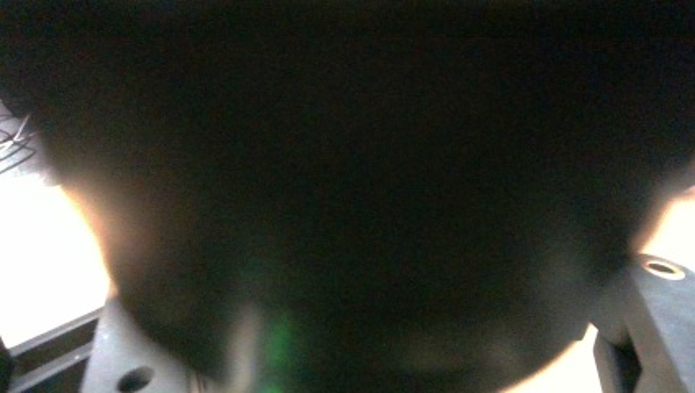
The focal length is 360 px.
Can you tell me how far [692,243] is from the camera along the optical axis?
12.34 inches
